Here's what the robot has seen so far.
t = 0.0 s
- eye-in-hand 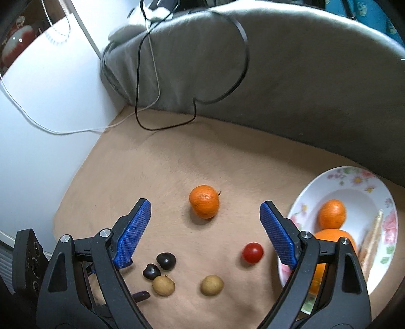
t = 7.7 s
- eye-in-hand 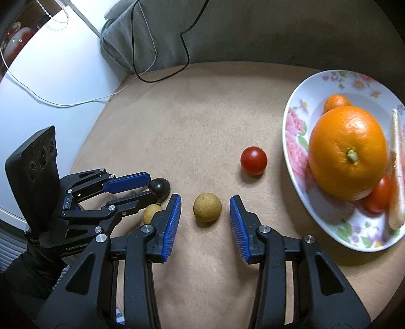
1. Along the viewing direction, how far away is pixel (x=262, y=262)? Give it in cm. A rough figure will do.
6 cm
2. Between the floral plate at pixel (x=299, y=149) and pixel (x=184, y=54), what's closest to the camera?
the floral plate at pixel (x=299, y=149)
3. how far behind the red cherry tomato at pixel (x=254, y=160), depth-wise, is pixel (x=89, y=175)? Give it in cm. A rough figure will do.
4 cm
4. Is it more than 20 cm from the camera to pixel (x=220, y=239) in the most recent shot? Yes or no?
no
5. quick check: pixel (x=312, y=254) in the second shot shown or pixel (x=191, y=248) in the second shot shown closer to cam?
pixel (x=312, y=254) in the second shot shown
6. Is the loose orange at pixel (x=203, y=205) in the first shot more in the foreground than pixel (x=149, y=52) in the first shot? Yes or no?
yes
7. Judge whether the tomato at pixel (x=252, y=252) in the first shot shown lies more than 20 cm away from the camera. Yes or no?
no
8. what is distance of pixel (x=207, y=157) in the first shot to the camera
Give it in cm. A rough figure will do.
24 cm
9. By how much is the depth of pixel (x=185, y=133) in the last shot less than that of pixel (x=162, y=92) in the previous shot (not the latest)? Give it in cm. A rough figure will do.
10 cm
